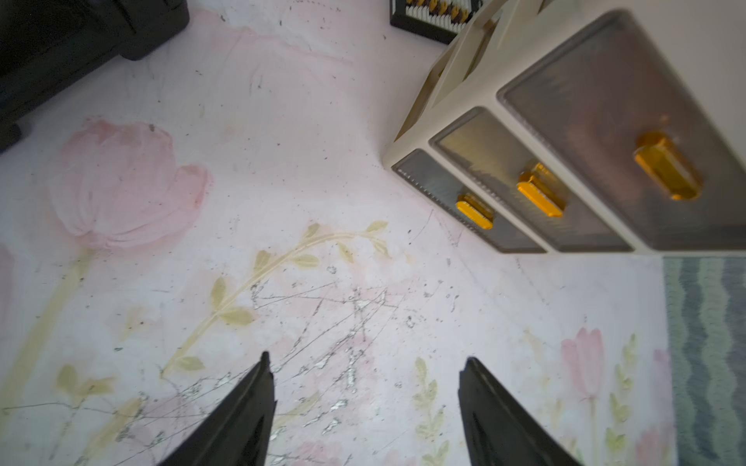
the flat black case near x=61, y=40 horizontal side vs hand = left
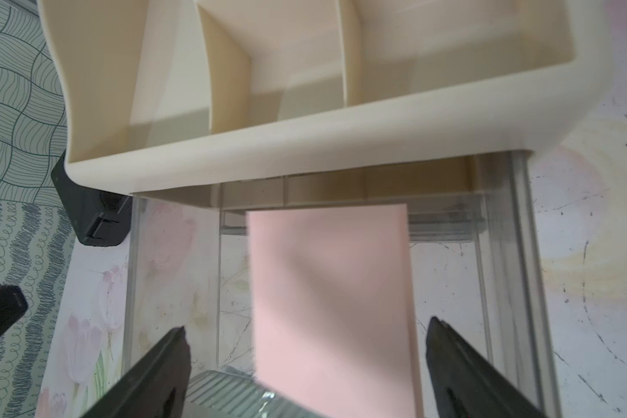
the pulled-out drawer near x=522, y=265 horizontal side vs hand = right
